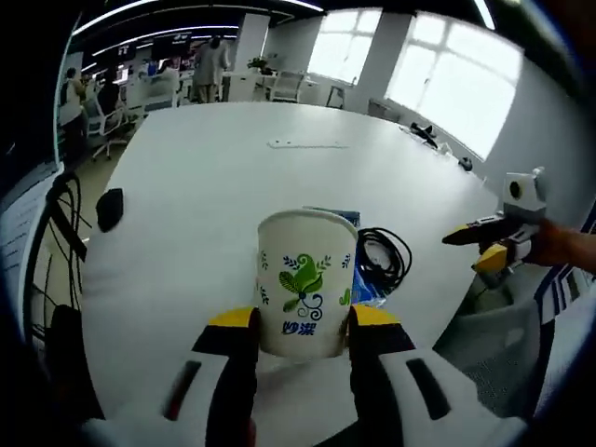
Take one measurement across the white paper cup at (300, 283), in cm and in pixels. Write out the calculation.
True size ≈ 5.3 cm
Edge pixels: (257, 282), (351, 285)
Size in pixels = sqrt((351 - 257)^2 + (285 - 282)^2) = 94 px
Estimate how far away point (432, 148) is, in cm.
123.1
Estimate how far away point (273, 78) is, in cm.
251.1
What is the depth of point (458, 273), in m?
0.323
